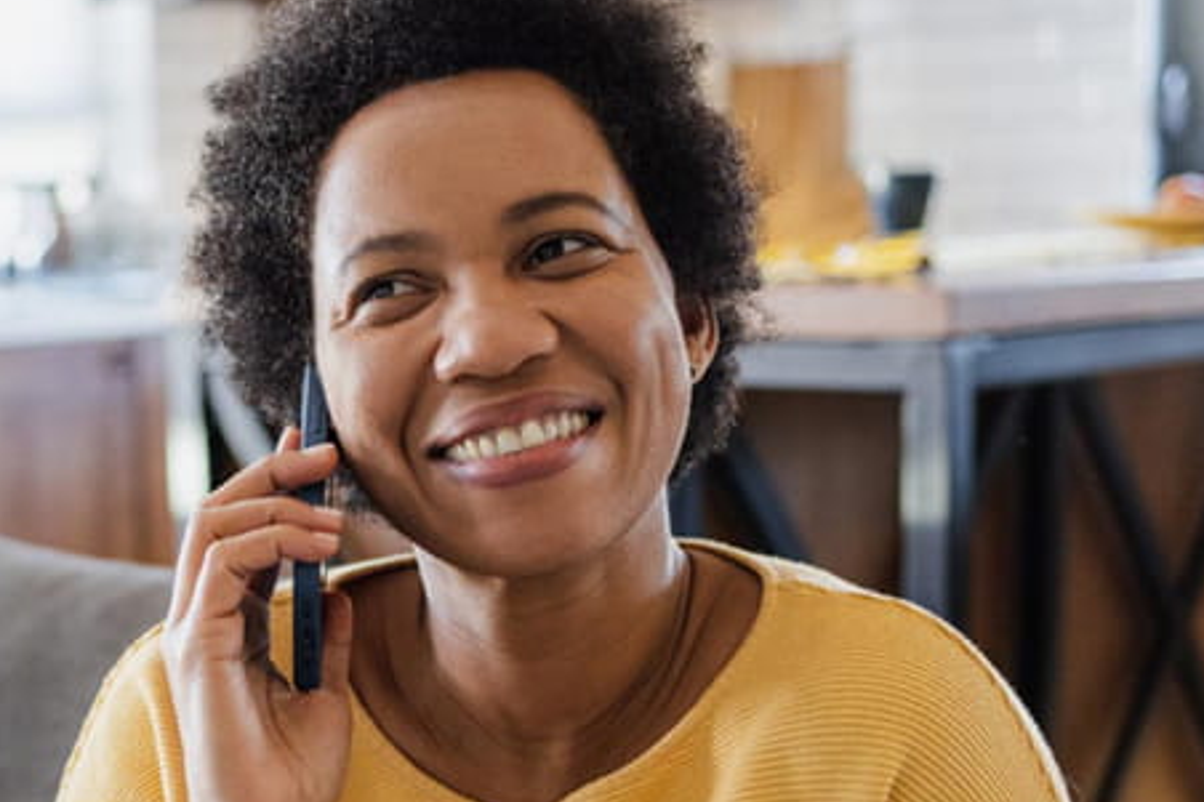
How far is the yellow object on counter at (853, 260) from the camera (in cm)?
270.5
